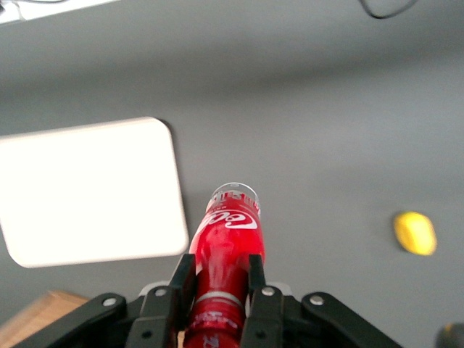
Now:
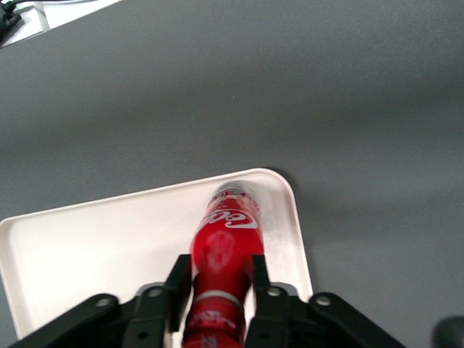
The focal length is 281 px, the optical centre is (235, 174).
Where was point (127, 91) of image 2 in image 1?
[78, 69]
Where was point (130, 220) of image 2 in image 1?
[77, 148]
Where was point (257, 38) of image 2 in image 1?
[154, 47]
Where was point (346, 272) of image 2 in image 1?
[199, 182]
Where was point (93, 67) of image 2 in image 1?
[56, 51]
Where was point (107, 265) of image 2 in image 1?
[62, 175]
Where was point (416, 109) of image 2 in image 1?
[236, 95]
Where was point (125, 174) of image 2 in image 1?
[75, 119]
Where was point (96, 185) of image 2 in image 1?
[56, 125]
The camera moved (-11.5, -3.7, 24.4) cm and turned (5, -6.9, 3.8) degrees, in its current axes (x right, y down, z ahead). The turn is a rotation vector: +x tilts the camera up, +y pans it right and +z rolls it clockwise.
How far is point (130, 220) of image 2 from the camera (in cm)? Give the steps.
Same point in image 1: (77, 148)
Lens distortion: small
Corrected for the turn = (77, 148) rotated by (-5, 6.9, -3.8) degrees = (119, 182)
Shift in y = 182 − 220 = -38 px
Pixels from centre = 182 − 174 = 8 px
Depth = (focal length × move down − pixels from centre × move ahead) / shift = (281 × (-3.7) − 8 × 24.4) / (-38) = (-1039.7 − 195.2) / (-38) = -1234.9 / (-38) = 32.5 cm
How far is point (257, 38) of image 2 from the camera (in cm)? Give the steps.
Same point in image 1: (154, 47)
Lens distortion: small
Corrected for the turn = (154, 47) rotated by (-5, 6.9, -3.8) degrees = (185, 83)
Shift in x = 185 − 257 = -72 px
Pixels from centre = 185 − 235 = -50 px
Depth = (focal length × move right − pixels from centre × move ahead) / shift = (281 × (-11.5) − (-50) × 24.4) / (-72) = (-3231.5 − (-1220)) / (-72) = -2011.5 / (-72) = 27.9 cm
